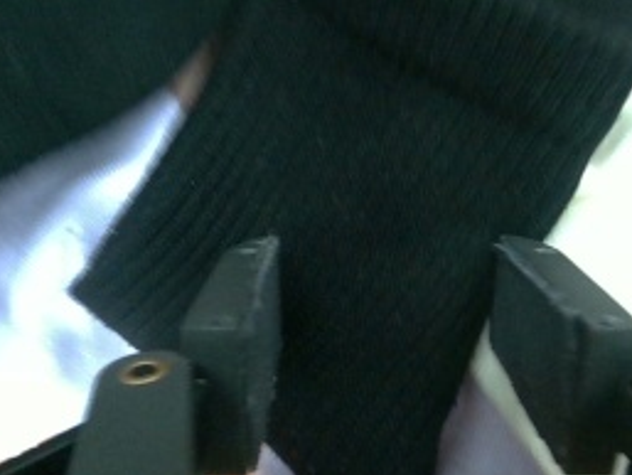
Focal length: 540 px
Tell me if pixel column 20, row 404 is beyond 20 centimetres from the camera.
nope
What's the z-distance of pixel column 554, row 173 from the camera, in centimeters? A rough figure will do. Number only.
10
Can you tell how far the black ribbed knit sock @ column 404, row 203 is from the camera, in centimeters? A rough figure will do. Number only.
10
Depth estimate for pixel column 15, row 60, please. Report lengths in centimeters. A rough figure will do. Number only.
12
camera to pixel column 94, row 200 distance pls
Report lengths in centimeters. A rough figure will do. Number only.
11
